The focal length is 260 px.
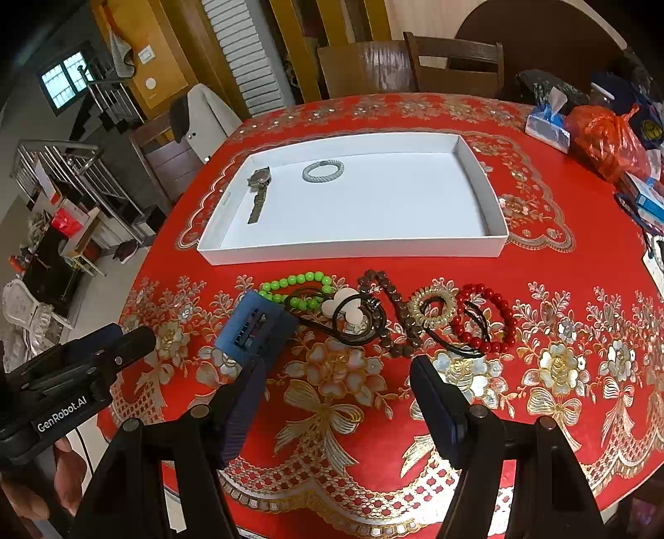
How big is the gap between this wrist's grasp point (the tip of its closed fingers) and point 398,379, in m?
0.086

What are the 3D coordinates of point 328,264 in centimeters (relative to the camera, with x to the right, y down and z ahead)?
(-0.6, -3.0, 26.0)

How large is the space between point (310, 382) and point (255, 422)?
0.063m

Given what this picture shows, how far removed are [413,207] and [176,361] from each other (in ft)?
1.055

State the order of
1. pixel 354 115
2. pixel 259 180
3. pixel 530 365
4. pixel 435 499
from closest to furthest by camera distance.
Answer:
pixel 435 499, pixel 530 365, pixel 259 180, pixel 354 115

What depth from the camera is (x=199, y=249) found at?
274mm

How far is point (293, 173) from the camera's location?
35.7cm

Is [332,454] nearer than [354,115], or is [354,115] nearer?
[332,454]

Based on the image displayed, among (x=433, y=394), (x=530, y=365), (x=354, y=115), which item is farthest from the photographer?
(x=354, y=115)

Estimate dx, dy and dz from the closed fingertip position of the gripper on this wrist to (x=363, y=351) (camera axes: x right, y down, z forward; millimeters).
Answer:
(23, 11, 80)

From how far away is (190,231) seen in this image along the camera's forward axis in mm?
353

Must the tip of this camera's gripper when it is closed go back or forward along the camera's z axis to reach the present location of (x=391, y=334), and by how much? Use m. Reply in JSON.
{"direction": "forward", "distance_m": 0.081}

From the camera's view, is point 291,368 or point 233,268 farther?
point 233,268

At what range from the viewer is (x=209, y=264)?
0.994ft

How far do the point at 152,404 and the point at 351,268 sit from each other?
0.275m

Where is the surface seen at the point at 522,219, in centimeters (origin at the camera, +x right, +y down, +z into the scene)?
(22.6, -9.0, 23.9)

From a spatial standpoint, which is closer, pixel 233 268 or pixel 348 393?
pixel 348 393

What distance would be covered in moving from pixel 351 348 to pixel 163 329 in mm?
236

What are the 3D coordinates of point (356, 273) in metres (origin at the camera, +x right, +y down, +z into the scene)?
(0.021, -0.021, 0.248)

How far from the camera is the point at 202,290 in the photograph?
0.929 feet

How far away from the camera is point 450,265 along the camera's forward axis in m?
0.231

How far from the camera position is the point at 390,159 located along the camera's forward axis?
0.331m

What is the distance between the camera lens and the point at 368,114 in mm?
438

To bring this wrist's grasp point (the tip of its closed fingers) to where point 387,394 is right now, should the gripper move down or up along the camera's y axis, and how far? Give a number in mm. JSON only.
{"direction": "down", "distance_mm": 42}

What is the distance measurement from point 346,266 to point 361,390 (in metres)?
0.121

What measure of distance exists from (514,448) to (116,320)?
2197 millimetres

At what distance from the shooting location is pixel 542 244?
0.713 ft
